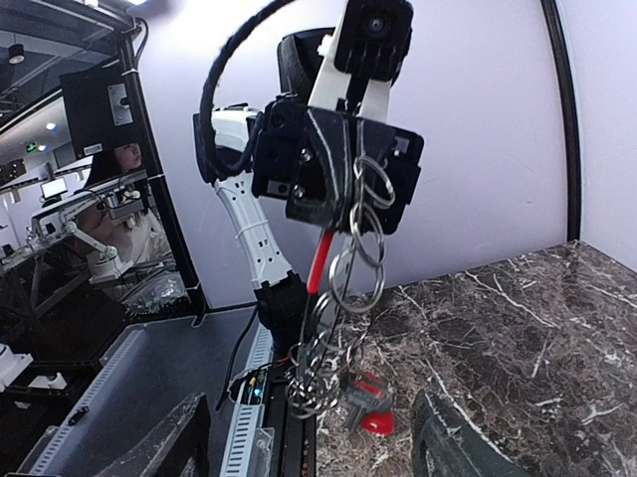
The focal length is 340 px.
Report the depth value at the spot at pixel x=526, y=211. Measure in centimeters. 74.0
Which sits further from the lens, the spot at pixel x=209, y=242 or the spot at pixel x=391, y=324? spot at pixel x=209, y=242
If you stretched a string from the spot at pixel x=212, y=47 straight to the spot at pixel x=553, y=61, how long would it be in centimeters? 81.6
